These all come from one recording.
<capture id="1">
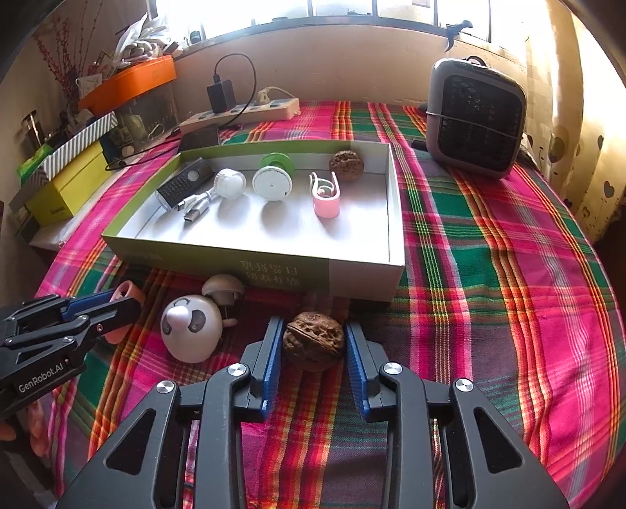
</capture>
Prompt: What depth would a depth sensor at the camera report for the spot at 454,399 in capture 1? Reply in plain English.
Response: The camera is 2.3 in from the spot at 454,399 in capture 1.

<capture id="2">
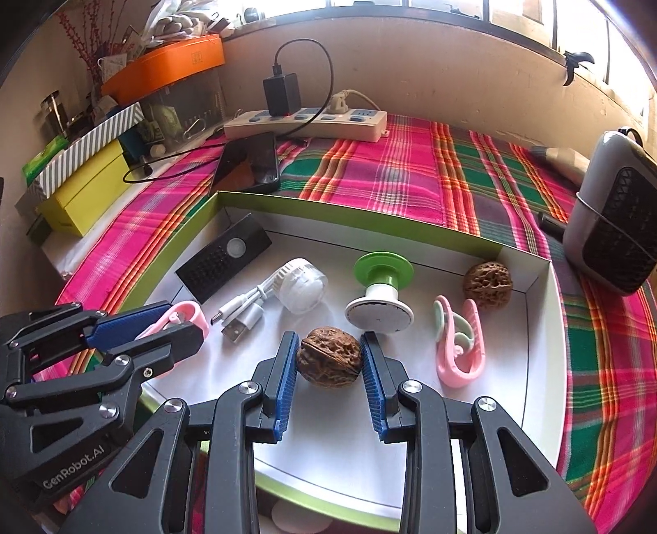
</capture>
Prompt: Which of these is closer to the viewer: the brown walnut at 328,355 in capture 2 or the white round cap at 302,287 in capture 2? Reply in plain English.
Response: Should be the brown walnut.

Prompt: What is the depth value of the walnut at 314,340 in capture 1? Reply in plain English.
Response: It's about 4.1 in away.

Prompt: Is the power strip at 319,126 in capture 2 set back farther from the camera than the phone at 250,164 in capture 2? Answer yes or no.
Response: yes

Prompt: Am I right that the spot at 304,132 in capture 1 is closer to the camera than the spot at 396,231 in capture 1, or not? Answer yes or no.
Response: no

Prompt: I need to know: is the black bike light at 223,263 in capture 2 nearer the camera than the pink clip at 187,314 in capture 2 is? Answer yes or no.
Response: no

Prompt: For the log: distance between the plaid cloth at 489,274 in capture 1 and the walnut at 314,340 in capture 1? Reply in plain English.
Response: It's about 5.4 in.

